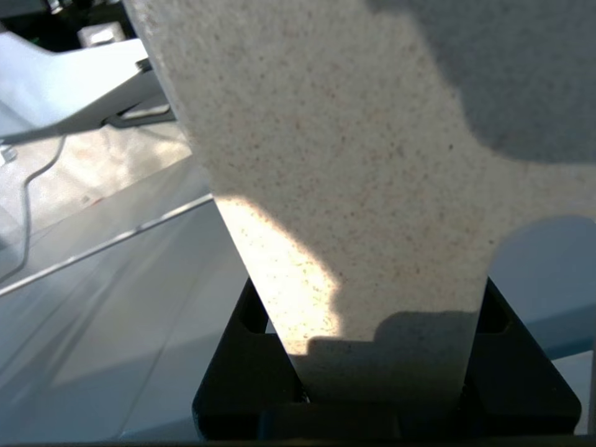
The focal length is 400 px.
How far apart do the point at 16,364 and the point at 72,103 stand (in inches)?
17.67

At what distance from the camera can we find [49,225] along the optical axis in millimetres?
1091

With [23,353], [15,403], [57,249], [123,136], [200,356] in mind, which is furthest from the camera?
[123,136]

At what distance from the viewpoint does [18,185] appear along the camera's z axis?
105.7 centimetres

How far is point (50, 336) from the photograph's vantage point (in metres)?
0.405

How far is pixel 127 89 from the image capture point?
26.06 inches

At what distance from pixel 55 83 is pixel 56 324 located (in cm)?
42.6

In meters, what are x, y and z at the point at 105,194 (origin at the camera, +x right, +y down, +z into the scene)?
(-0.488, -0.075, 1.044)

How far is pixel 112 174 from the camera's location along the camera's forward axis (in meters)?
1.020

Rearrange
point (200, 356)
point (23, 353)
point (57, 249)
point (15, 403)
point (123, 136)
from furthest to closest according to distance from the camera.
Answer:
point (123, 136) > point (57, 249) > point (23, 353) > point (15, 403) > point (200, 356)

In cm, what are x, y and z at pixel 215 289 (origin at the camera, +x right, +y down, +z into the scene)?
(-6.6, 5.3, 32.3)

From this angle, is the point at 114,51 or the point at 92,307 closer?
the point at 92,307

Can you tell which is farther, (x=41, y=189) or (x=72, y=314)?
(x=41, y=189)

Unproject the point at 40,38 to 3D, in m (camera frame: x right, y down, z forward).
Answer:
(-0.415, -0.298, 0.664)

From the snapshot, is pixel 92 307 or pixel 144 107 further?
pixel 144 107

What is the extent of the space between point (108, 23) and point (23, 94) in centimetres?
18.0

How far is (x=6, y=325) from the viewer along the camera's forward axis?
0.506 m

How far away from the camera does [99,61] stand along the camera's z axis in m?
0.636

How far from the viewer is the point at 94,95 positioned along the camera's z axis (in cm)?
66.3

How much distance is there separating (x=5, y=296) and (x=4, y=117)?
0.301 meters

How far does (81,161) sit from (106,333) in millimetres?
794

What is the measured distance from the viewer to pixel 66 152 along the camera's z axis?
100.0cm

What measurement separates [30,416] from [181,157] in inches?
30.13
